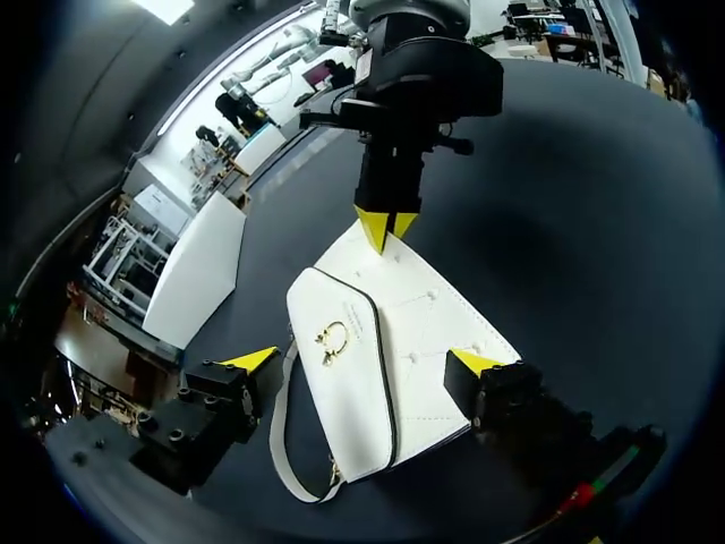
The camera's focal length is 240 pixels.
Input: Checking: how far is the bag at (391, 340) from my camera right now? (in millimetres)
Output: 155 mm
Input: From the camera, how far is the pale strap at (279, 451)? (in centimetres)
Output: 19.8 cm
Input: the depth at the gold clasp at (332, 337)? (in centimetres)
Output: 18.3 cm
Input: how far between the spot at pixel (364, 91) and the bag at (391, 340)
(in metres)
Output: 0.171 m
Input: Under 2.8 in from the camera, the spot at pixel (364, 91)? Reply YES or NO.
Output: NO
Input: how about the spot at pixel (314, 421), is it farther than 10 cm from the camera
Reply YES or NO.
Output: YES
